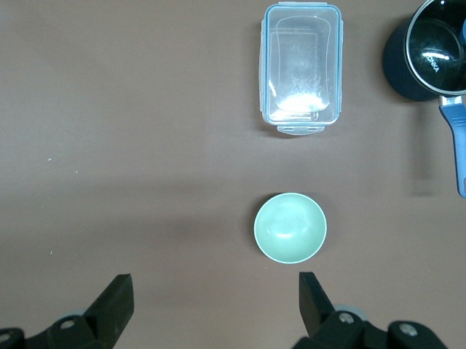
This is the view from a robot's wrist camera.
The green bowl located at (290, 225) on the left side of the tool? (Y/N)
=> N
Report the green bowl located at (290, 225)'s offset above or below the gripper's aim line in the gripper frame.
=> Shift 0.085 meters down.
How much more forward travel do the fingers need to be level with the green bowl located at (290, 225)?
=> About 0.392 meters, forward only.
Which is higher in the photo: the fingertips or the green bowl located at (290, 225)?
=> In the photo, the green bowl located at (290, 225) appears higher than the fingertips.
